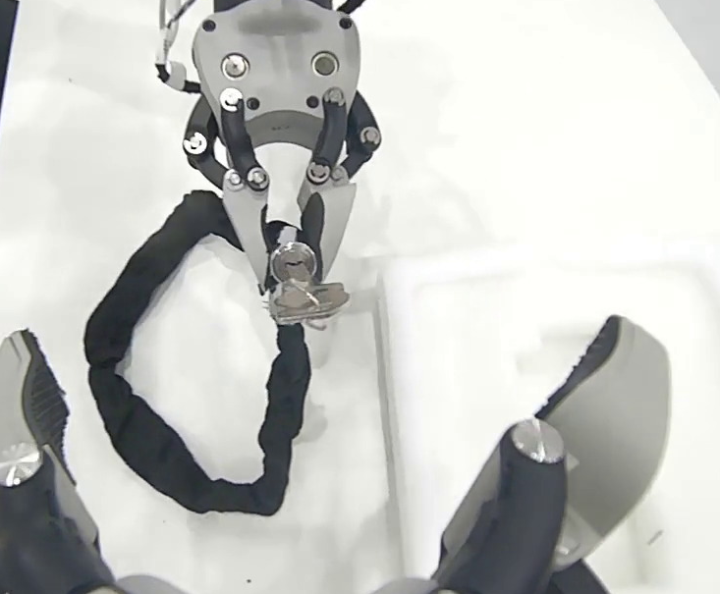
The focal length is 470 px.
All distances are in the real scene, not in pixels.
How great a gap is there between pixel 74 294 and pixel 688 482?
40.2 cm

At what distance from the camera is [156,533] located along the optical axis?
266mm

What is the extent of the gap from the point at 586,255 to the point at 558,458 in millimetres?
237

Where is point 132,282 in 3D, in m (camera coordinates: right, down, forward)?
(-0.161, -0.009, 0.312)

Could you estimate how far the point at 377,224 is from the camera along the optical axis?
348 mm

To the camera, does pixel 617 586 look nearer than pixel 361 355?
Yes

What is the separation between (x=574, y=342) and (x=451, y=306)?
0.243 ft

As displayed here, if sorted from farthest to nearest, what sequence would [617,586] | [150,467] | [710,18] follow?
[710,18] → [150,467] → [617,586]

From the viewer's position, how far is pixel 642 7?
1.425 ft

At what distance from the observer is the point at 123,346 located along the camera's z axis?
0.984ft

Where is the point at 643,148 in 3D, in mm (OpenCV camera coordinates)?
(213, -111, 374)

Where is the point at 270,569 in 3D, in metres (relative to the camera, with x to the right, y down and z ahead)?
(-0.052, 0.159, 0.261)

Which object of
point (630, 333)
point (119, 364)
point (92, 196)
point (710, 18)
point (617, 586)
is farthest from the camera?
point (710, 18)

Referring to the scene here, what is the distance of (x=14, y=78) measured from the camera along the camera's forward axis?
1.362 feet

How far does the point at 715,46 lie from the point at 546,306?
148.4 cm

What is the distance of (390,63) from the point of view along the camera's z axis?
0.409 m

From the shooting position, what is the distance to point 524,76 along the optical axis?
40.3cm

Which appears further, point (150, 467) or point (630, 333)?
point (150, 467)

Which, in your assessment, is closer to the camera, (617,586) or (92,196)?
(617,586)

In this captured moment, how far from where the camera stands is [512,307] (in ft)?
0.934

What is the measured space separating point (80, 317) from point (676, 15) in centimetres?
169.4

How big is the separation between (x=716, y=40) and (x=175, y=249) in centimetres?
161.1

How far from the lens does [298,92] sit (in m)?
0.203
